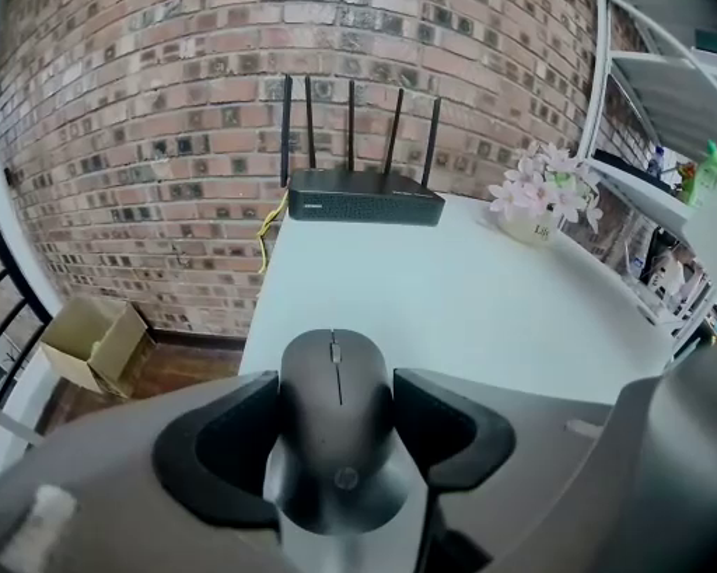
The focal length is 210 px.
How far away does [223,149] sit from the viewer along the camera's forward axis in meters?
0.381

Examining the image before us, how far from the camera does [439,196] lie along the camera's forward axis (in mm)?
326

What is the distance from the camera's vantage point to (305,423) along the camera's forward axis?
3.90 inches

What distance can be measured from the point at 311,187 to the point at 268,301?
18.8 centimetres

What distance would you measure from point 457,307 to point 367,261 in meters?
0.102

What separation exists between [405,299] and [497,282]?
0.453 feet

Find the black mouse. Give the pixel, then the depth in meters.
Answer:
(335, 398), 0.105 meters

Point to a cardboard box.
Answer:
(98,342)

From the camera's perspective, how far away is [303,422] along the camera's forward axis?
100mm

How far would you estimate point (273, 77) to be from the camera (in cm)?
30.5

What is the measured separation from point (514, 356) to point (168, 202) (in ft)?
2.511

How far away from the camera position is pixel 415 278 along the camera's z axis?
0.722 ft

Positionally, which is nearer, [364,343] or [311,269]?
[364,343]

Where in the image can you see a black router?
(364,201)

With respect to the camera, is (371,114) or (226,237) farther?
(226,237)

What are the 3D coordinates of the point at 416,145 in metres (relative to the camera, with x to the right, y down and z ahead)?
(0.153, -0.347, 0.458)

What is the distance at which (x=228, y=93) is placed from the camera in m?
0.301

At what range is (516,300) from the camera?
0.218 metres

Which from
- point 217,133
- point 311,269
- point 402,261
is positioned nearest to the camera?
point 311,269

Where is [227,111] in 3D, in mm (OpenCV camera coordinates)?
(-286, -392, 327)
